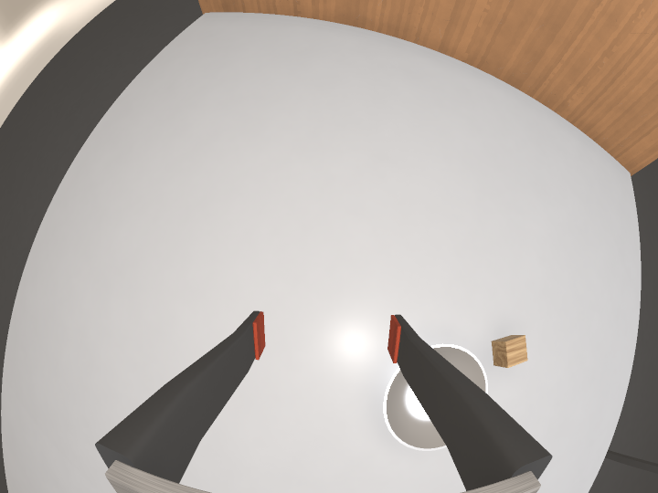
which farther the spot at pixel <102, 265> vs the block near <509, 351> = spot at pixel <102, 265>
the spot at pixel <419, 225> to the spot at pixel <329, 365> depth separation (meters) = 0.045
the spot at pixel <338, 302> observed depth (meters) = 0.304
